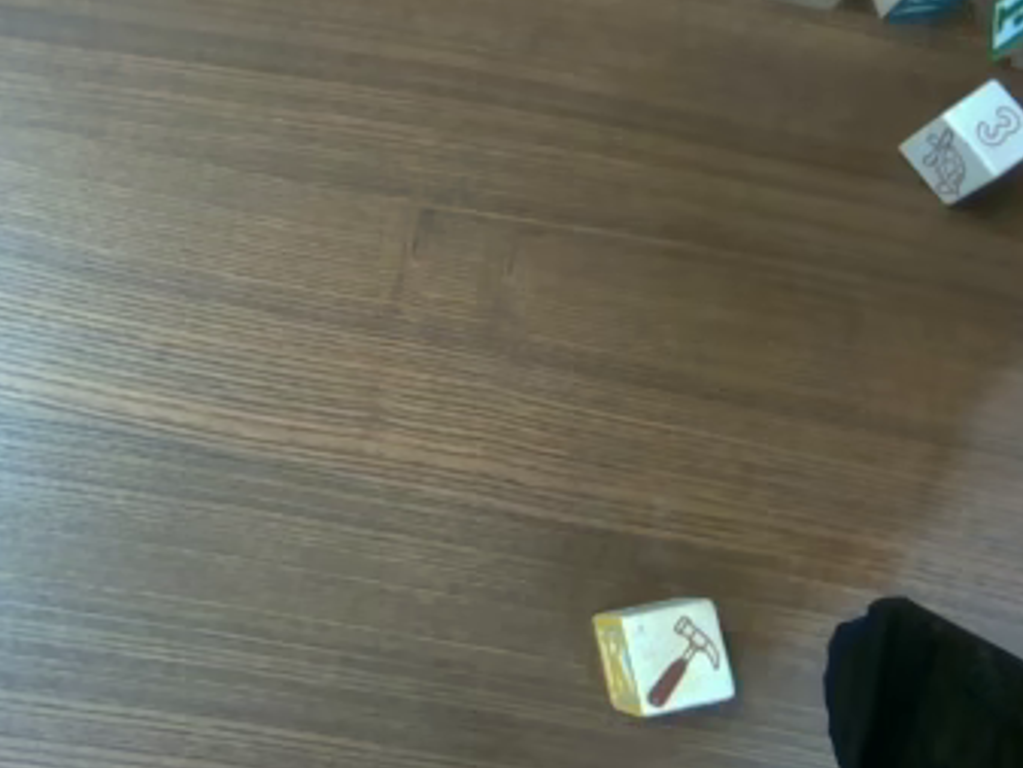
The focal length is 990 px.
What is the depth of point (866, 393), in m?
0.359
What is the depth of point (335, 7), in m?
0.387
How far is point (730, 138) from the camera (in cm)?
38.6
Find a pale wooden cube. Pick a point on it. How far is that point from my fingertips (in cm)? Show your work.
Where the fingertips would meet: pixel (372, 653), depth ≈ 9.5 cm
Pale wooden cube: pixel (660, 638), depth ≈ 29.8 cm
Forward = object depth − fingertip depth = 29.8 − 9.5 = 20.3 cm
Right of the fingertips ≈ 8.5 cm
Down from the fingertips ≈ 6.8 cm
Straight-line distance = √(forward² + right² + down²) = √(20.3² + 8.5² + 6.8²) = 23.0 cm
